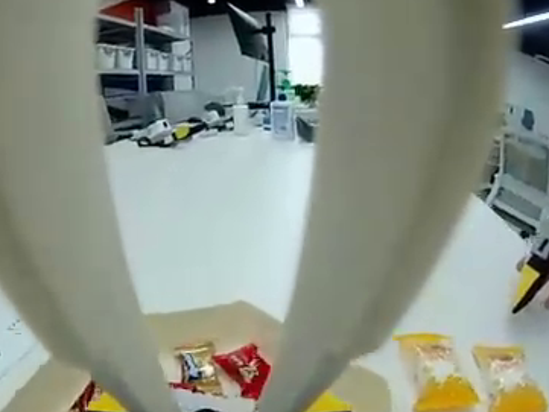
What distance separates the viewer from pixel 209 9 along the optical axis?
421.1 cm

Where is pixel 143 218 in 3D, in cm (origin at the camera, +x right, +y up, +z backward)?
(-18.4, -1.5, -42.7)

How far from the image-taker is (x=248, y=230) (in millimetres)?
397

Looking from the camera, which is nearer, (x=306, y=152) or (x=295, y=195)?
(x=295, y=195)

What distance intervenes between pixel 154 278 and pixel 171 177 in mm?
383

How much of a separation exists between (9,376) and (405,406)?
26.9cm

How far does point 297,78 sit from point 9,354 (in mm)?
4801

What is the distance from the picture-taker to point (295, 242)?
1.226 feet

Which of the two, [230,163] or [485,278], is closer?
[485,278]

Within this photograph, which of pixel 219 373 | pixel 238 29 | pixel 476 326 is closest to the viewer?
pixel 219 373

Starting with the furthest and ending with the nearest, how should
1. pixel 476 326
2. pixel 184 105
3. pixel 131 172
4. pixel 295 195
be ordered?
pixel 184 105 → pixel 131 172 → pixel 295 195 → pixel 476 326

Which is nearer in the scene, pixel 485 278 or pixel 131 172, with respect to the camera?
pixel 485 278

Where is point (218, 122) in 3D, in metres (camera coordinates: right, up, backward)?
(-0.232, 0.363, -1.337)

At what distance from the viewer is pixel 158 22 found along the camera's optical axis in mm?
3760

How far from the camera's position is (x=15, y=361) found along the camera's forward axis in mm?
156

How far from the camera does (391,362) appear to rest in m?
0.200

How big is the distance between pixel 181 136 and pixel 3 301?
2.661 feet

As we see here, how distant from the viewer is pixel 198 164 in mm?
731

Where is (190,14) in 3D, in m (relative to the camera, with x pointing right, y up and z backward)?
(-1.143, 3.026, -4.245)

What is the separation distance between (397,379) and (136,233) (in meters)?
0.336

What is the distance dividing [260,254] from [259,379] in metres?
0.185

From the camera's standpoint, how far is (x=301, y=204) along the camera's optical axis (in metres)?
0.496

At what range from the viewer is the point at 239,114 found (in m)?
1.216
